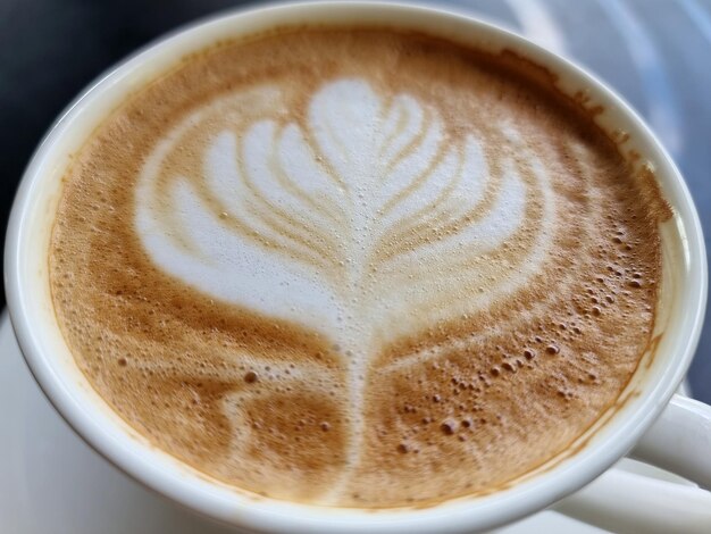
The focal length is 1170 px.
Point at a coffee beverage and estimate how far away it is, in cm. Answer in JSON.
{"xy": [358, 264], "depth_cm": 15.9}
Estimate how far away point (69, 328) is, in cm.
15.2
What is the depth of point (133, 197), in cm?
16.7
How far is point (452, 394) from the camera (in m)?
0.147
